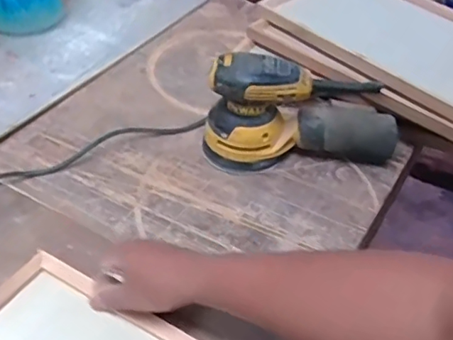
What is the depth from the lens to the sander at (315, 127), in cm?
72.3
